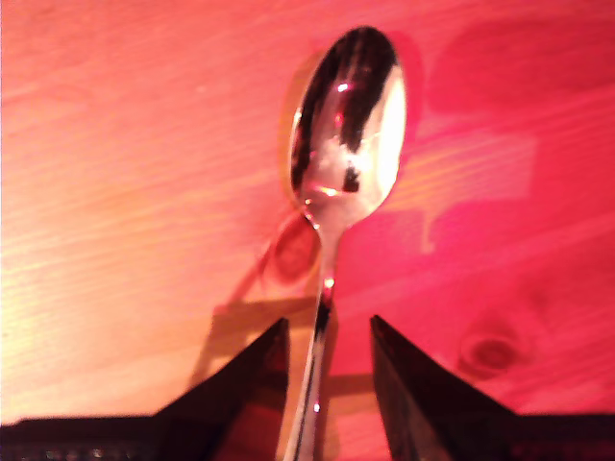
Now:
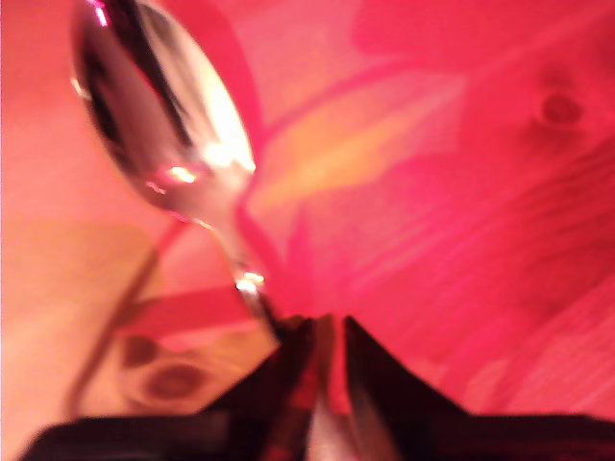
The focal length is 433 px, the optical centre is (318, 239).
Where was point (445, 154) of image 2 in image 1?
out of view
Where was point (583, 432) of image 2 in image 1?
on the gripper
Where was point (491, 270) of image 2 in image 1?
out of view
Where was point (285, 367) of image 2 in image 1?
on the gripper
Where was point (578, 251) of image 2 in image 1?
out of view
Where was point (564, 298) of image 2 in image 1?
out of view
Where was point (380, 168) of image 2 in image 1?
out of view
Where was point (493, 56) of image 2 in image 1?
out of view
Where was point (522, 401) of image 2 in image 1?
out of view
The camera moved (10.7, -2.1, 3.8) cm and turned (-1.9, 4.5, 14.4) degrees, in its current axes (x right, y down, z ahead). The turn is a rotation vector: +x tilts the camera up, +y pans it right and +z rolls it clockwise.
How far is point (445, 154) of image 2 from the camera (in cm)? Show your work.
In image 1: out of view, so can't triangulate
Estimated depth ~ 15.5 cm
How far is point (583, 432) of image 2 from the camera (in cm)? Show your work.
In image 1: it moves with the camera, so can't triangulate
Estimated depth ~ 5.4 cm
